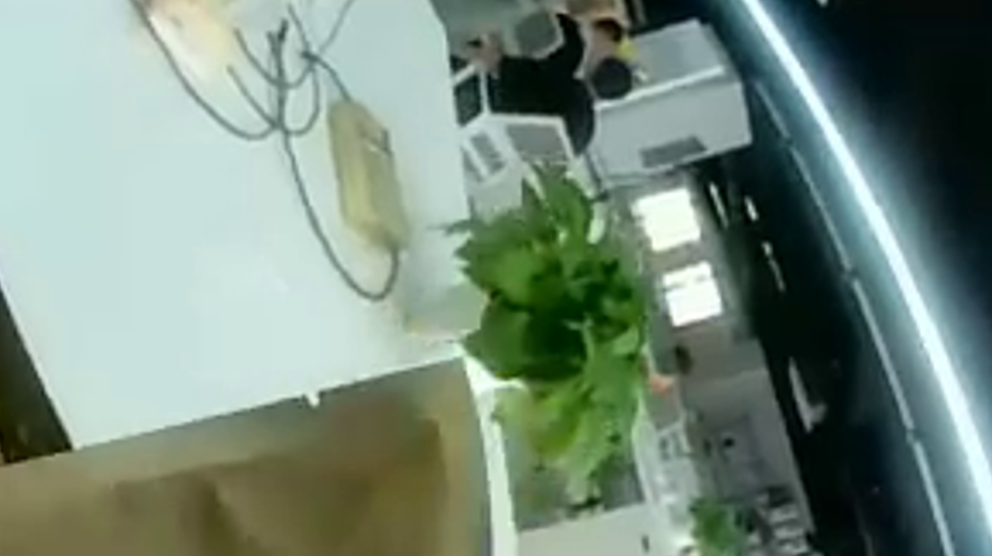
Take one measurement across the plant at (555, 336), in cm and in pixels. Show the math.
Physical size ~ 19.9 cm
Opposite edges: (493, 370), (641, 290)
Size in the image = sqrt((641 - 493)**2 + (370 - 290)**2) = 168 px
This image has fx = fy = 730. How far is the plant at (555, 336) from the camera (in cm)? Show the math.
Depth = focal length * physical size / size in the image = 730 * 19.9 / 168 = 86.5 cm
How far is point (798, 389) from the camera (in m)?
5.815
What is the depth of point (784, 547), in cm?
586.2
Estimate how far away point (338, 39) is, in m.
1.016
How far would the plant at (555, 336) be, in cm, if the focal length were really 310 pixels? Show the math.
Depth = focal length * physical size / size in the image = 310 * 19.9 / 168 = 36.7 cm
